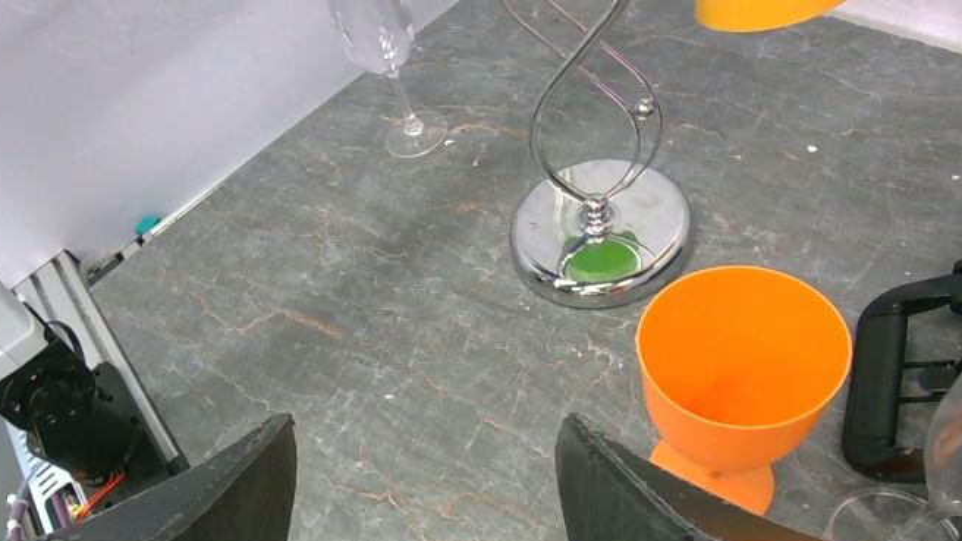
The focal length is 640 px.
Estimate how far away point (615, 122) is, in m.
0.591
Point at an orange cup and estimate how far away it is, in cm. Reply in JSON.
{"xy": [744, 336], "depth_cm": 31.8}
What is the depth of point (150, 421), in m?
0.560
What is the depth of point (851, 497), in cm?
37.6
